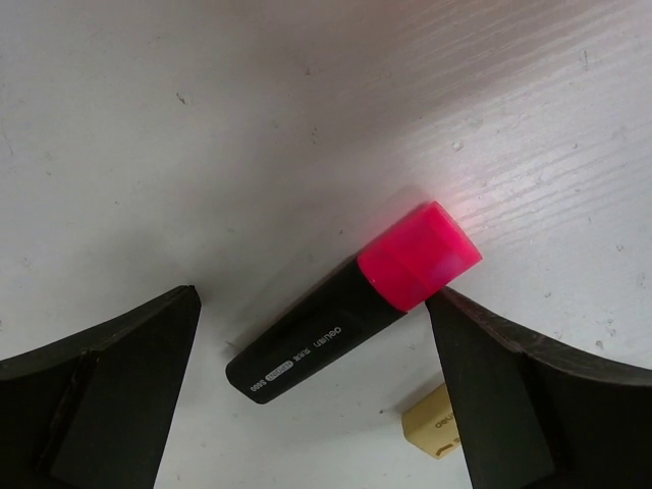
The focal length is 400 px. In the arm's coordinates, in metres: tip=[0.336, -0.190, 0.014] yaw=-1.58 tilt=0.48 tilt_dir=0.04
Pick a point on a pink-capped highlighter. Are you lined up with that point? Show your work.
Pink-capped highlighter: at (424, 252)
Going straight down, the gripper lands at: (313, 293)
Error right in the image ~ 0.037 m
Error up in the image ~ 0.023 m
Image right, in the arm's axes = (cos(yaw), sin(yaw)) = (cos(-1.58), sin(-1.58)) = (-0.009, -1.000)
Image up, in the arm's axes = (-sin(yaw), cos(yaw)) = (1.000, -0.009)
Move = error right * image right + error up * image up = 0.037 * (-0.009, -1.000) + 0.023 * (1.000, -0.009) = (0.023, -0.037) m
Goal = tip + move = (0.336, -0.190) + (0.023, -0.037) = (0.359, -0.227) m
Distance to move = sqrt(0.023**2 + (-0.037)**2) = 0.044 m
Lined up (within 0.02 m)? 0.044 >= 0.02, so no
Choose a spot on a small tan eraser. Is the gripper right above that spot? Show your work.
Small tan eraser: at (429, 423)
Going straight down, the gripper lands at: (313, 293)
Error right in the image ~ 0.048 m
Error up in the image ~ -0.056 m
Image right, in the arm's axes = (cos(yaw), sin(yaw)) = (cos(-1.58), sin(-1.58)) = (-0.009, -1.000)
Image up, in the arm's axes = (-sin(yaw), cos(yaw)) = (1.000, -0.009)
Move = error right * image right + error up * image up = 0.048 * (-0.009, -1.000) + (-0.056) * (1.000, -0.009) = (-0.056, -0.047) m
Goal = tip + move = (0.336, -0.190) + (-0.056, -0.047) = (0.280, -0.237) m
Distance to move = sqrt((-0.056)**2 + (-0.047)**2) = 0.073 m
Lined up (within 0.02 m)? 0.073 >= 0.02, so no
